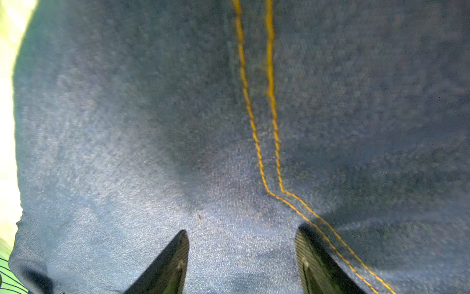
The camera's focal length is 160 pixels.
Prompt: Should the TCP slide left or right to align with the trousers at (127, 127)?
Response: Left

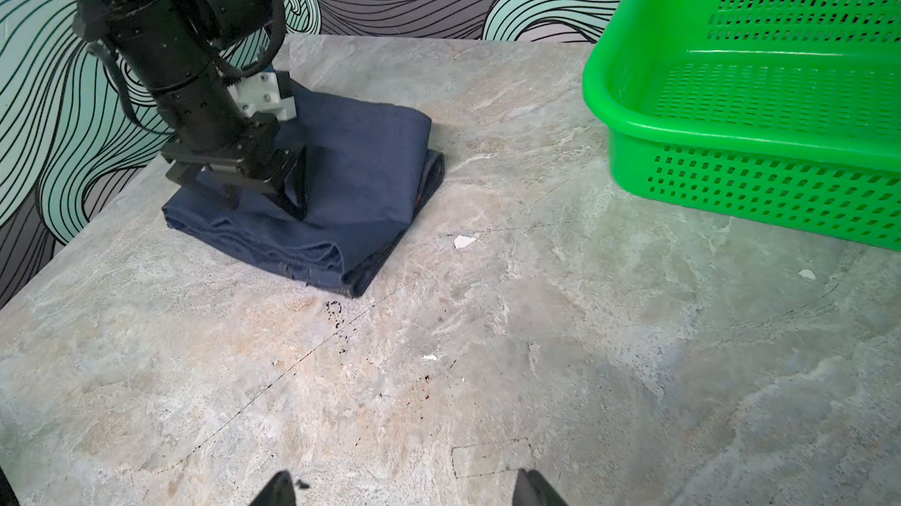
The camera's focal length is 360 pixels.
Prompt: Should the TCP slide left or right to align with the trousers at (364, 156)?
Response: Left

